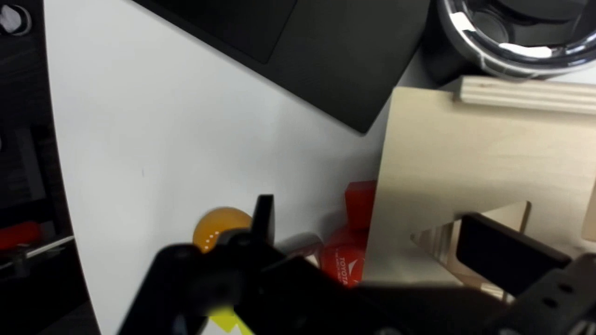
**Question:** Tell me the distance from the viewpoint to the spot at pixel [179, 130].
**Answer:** approximately 30.7cm

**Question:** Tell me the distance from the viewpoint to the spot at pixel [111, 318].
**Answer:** approximately 36.1cm

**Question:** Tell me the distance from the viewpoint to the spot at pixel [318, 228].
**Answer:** approximately 29.2cm

